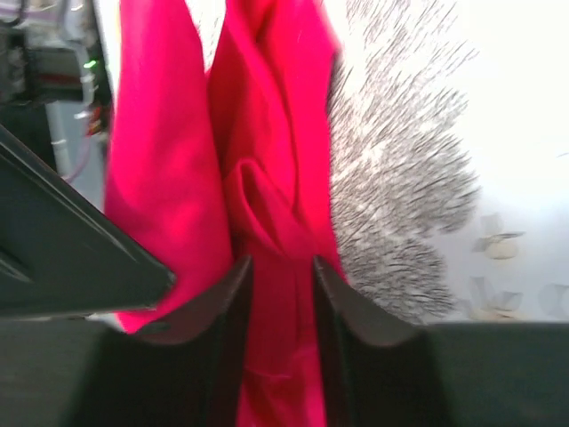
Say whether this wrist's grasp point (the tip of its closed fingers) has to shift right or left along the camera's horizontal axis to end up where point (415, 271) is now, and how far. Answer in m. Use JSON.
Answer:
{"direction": "right", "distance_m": 0.046}

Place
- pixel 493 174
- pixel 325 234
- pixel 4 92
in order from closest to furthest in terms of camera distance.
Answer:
1. pixel 493 174
2. pixel 325 234
3. pixel 4 92

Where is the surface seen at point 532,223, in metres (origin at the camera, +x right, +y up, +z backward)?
(0.065, -0.002, -0.090)

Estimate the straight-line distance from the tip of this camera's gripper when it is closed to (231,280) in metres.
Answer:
0.04

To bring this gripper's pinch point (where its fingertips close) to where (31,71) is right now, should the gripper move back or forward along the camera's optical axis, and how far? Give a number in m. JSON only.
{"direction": "forward", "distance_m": 0.217}

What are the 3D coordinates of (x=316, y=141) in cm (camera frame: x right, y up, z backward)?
(1.3, 3.0, -13.8)

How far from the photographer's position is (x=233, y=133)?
156 millimetres

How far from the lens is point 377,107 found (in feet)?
0.40

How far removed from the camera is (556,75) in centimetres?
8.3

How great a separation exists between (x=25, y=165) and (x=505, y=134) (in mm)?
128

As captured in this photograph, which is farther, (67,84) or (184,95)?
(67,84)

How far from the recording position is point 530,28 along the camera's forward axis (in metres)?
0.09

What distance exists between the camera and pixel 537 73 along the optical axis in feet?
0.28

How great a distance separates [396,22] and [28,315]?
5.41 inches

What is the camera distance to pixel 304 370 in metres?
0.15

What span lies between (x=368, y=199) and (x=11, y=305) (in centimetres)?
11.4

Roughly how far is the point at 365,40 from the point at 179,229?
0.304ft

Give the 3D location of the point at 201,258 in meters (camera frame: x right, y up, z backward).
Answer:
(-0.029, -0.014, -0.122)

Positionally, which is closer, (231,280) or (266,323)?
(231,280)

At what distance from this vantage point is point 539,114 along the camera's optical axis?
0.09m

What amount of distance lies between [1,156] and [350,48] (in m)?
0.12

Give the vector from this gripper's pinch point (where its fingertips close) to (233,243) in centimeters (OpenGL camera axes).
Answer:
(-2.1, 0.8, -0.2)

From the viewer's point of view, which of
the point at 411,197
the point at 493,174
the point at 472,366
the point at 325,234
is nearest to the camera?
the point at 472,366

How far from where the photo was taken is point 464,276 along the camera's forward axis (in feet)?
0.35

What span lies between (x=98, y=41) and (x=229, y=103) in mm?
354

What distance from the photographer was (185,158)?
0.401 ft

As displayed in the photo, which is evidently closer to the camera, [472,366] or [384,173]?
[472,366]
